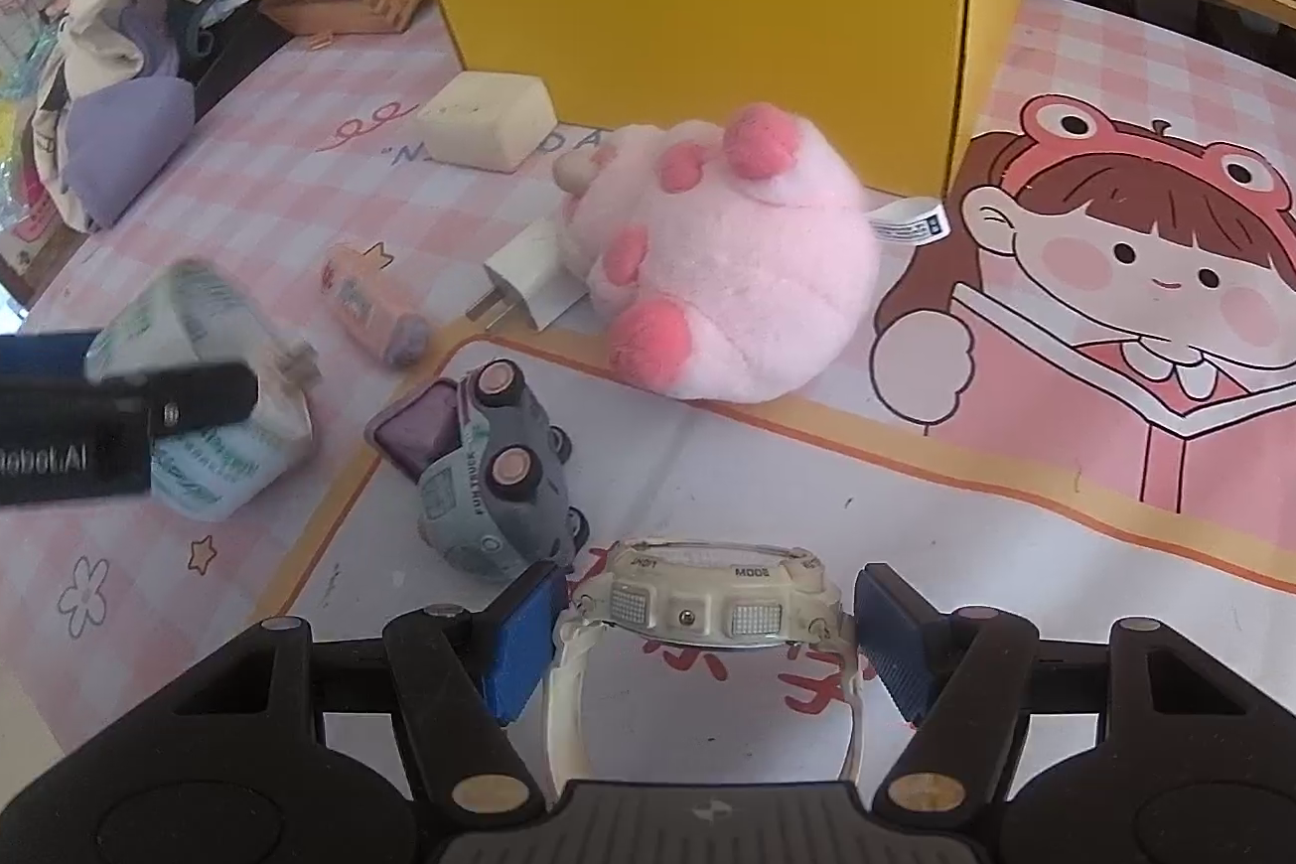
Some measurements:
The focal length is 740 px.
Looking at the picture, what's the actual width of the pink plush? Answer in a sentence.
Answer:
The breadth of the pink plush is about 8.2 centimeters.
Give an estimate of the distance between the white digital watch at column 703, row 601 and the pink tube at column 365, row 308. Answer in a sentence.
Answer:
distance from the white digital watch to the pink tube is roughly 20.2 centimeters
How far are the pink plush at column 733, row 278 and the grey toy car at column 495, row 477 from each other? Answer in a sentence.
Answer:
The estimated distance from the grey toy car to the pink plush is 7.8 centimeters.
